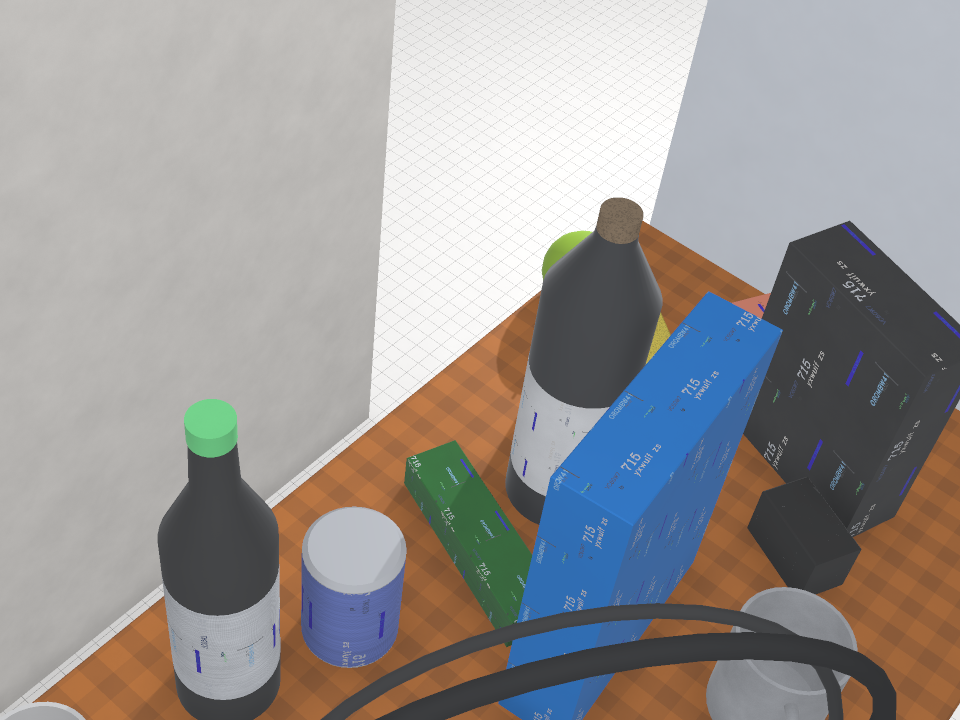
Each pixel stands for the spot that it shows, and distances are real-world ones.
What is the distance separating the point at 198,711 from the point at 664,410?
1.319 ft

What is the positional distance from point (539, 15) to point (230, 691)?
81.44 inches

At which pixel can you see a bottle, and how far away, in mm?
(582, 348), 964 mm

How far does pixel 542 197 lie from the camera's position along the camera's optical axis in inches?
93.61

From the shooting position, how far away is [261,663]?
0.93m

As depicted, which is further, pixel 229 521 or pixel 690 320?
pixel 690 320

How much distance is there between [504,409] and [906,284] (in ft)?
1.18

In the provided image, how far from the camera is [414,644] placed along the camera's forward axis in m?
1.03

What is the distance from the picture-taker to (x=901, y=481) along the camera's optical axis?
1.11m

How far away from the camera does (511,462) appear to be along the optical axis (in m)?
1.11

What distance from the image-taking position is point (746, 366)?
881 mm

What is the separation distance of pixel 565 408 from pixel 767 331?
176 mm

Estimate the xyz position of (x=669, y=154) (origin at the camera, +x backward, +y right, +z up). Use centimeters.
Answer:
(-141.4, 19.8, 21.5)

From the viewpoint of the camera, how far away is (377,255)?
1755 millimetres

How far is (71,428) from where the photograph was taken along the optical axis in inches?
56.44

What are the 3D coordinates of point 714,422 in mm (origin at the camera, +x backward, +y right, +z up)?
(-853, 148, -39)

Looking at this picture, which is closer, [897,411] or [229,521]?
[229,521]

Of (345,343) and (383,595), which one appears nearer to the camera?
(383,595)
